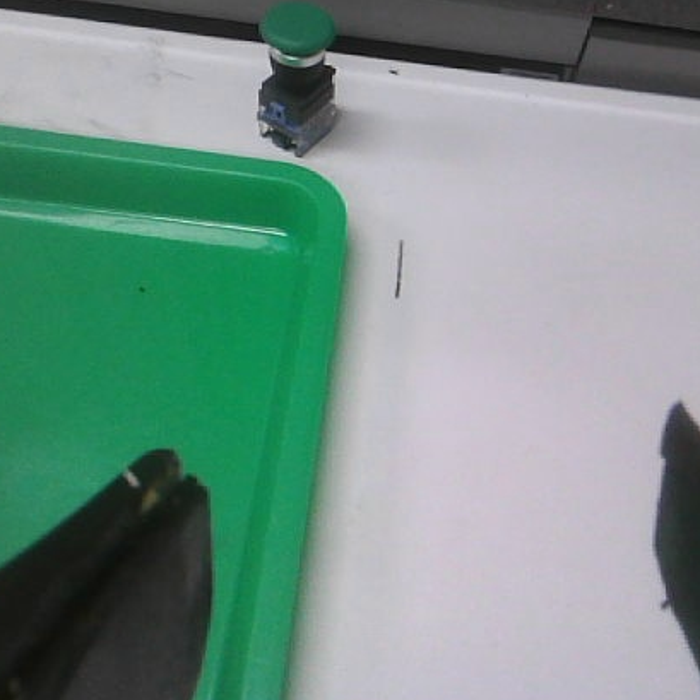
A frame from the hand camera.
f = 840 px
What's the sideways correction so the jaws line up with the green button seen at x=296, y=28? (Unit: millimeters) 63 to the left
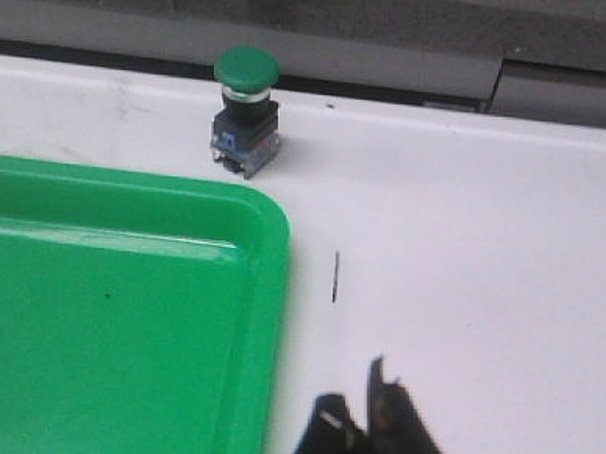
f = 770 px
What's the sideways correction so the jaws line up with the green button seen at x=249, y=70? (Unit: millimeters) 64 to the left
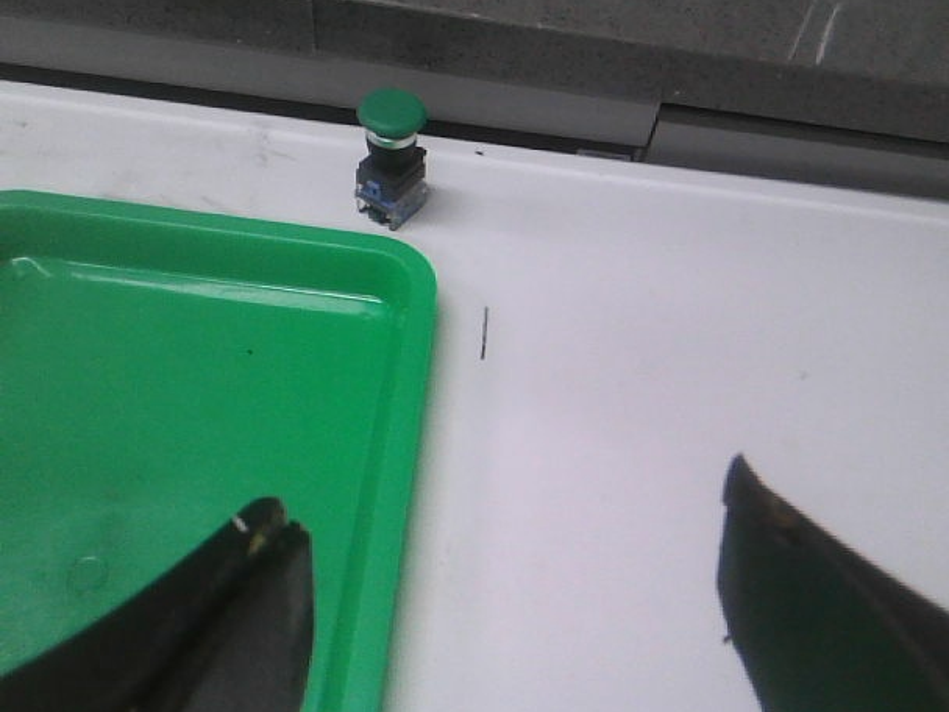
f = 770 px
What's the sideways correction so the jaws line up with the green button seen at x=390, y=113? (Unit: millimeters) 63 to the left
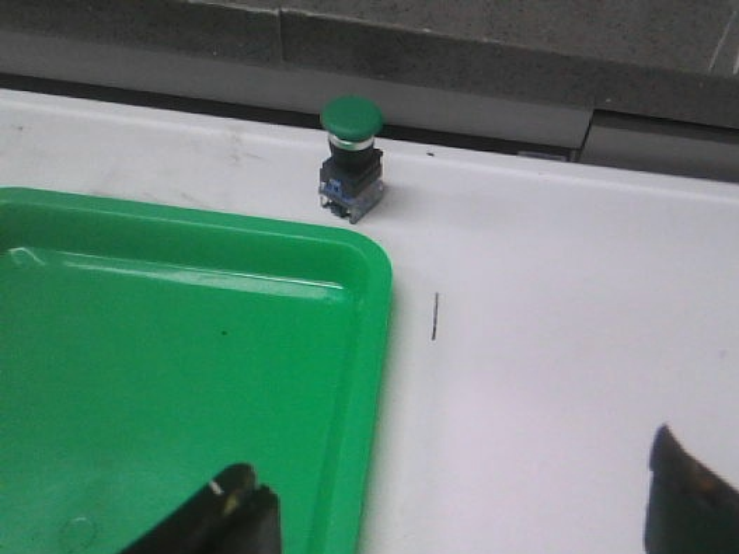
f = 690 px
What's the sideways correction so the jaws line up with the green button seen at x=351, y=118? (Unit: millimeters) 63 to the left
